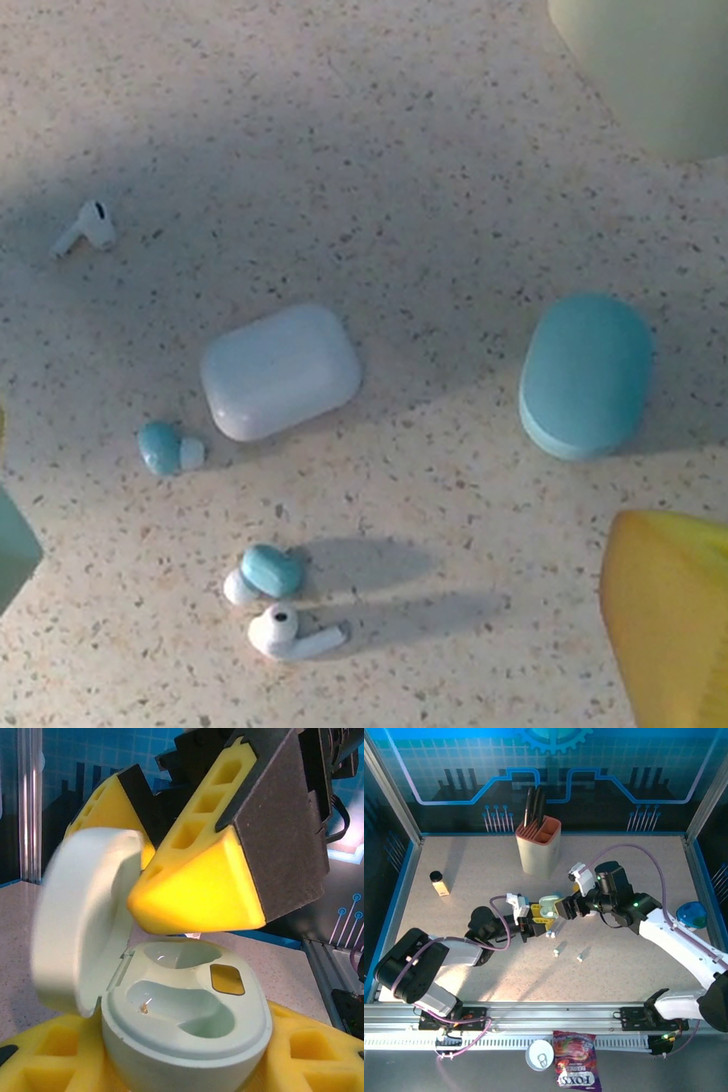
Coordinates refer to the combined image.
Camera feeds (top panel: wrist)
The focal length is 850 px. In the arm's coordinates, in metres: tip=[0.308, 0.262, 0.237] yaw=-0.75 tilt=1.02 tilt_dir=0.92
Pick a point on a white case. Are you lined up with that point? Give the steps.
White case: pixel (281, 372)
Going straight down, the gripper lands at: (372, 695)
Offset right in the picture ≈ -0.025 m
Offset up in the picture ≈ 0.107 m
Picture right, in the arm's axes = (cos(yaw), sin(yaw)) = (cos(-0.75), sin(-0.75)) = (0.732, -0.682)
Picture up, in the arm's axes = (-sin(yaw), cos(yaw)) = (0.682, 0.732)
Move = offset right × picture right + offset up × picture up = -0.025 × (0.732, -0.682) + 0.107 × (0.682, 0.732) = (0.055, 0.095) m
New position = tip + move = (0.308, 0.262) + (0.055, 0.095) = (0.363, 0.357) m
Length of the move = √(0.055² + 0.095²) = 0.110 m
Lined up (within 0.02 m)? 0.110 ≥ 0.02, so no
